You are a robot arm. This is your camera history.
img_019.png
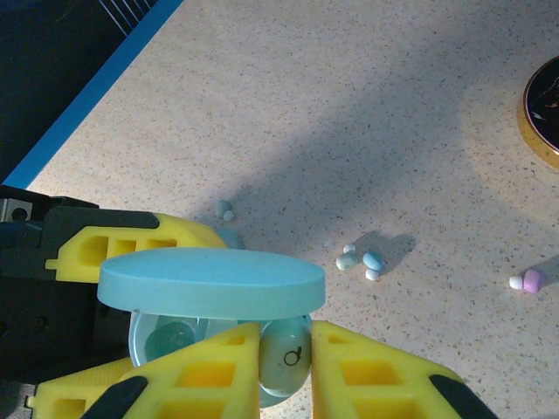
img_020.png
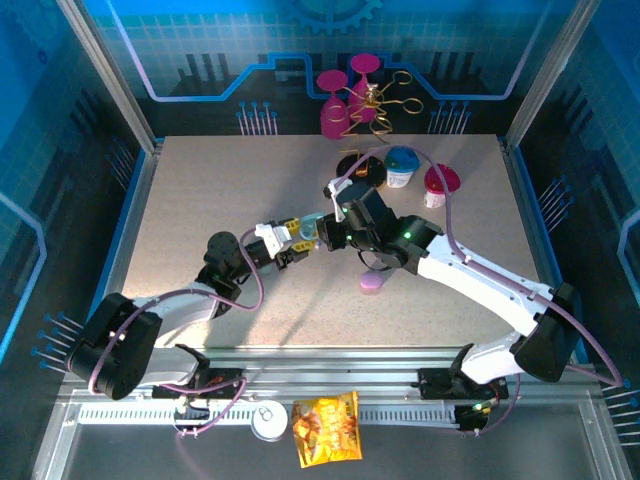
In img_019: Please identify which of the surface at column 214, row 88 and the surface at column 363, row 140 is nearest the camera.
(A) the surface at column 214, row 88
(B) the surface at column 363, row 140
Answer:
B
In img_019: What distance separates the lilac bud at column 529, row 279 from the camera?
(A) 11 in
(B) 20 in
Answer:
A
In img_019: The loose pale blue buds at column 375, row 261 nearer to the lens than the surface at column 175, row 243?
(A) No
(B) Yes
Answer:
A
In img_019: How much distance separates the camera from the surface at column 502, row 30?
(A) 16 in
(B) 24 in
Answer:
A
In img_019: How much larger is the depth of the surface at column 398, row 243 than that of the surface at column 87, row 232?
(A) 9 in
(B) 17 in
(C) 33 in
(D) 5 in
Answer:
A
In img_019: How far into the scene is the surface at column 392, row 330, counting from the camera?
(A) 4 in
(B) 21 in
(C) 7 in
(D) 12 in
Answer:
D
